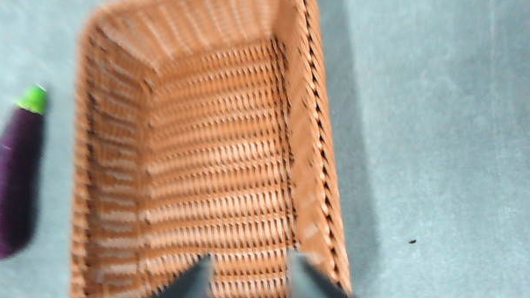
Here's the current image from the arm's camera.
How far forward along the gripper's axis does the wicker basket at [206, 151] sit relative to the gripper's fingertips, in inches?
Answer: 8.2 inches.
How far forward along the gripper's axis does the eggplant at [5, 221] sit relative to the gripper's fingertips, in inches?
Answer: 7.7 inches.
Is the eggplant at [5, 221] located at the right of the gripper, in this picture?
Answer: Nope.
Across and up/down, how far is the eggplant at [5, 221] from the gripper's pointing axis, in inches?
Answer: 8.5 inches to the left, 3.2 inches down.
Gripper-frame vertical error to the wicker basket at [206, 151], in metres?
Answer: 0.022 metres down.
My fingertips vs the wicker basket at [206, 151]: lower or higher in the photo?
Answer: Lower.
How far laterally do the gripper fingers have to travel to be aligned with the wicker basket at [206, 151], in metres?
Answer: 0.042 metres to the left.
